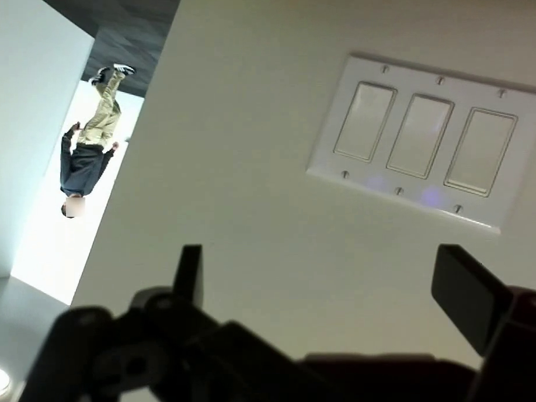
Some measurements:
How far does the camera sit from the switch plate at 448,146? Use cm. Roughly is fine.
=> Approx. 35 centimeters
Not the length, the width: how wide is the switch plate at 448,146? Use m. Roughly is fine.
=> Approx. 0.16 meters
